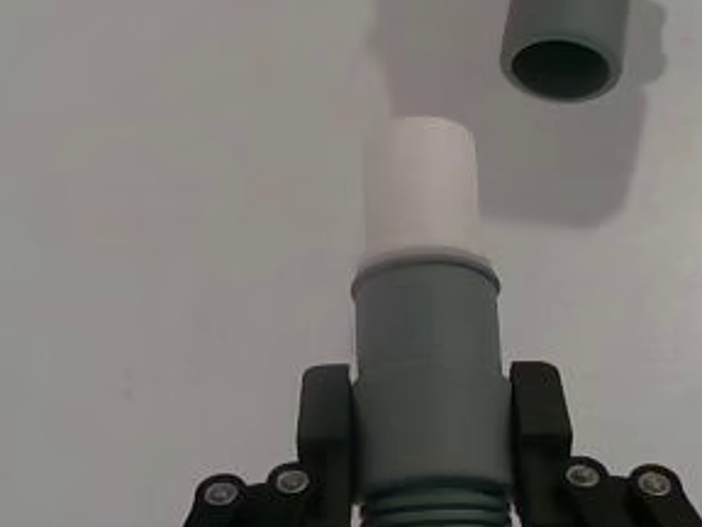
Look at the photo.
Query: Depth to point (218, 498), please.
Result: About 5.7 in from the camera.
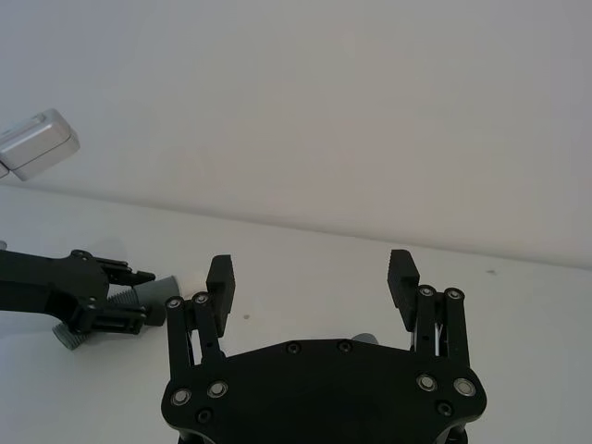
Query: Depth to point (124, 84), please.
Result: About 16.4 in from the camera.
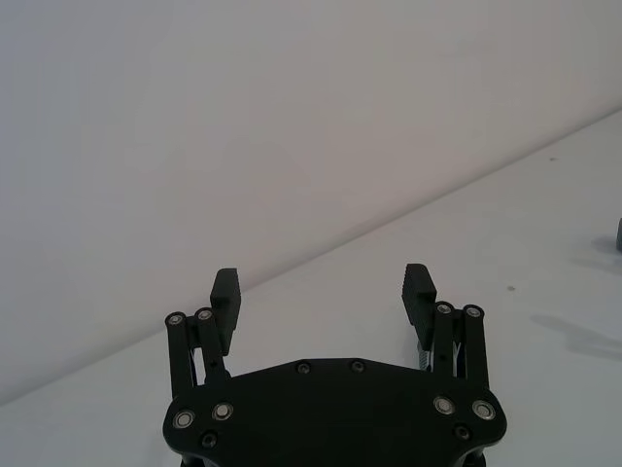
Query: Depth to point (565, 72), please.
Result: About 20.7 in from the camera.
